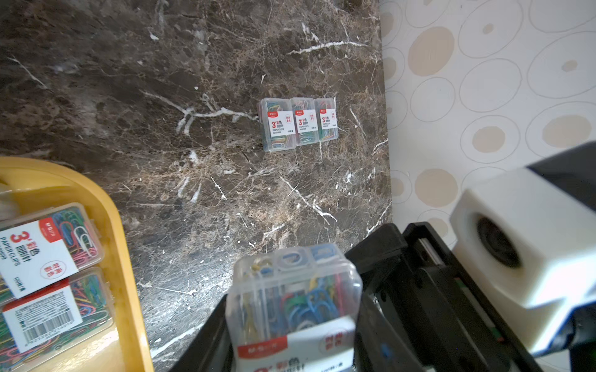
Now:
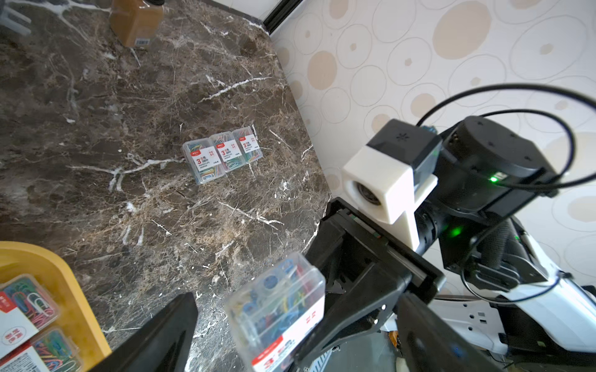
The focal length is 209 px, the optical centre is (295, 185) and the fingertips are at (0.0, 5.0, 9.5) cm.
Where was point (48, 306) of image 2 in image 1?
[93, 245]
